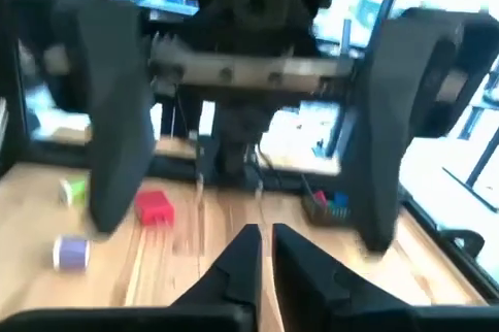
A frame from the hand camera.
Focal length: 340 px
Can I get the width of the red block? A rough figure will do.
=> Around 5 cm across.
what depth is the red block at
A rough figure will do.
=> The red block sits about 48 cm away.
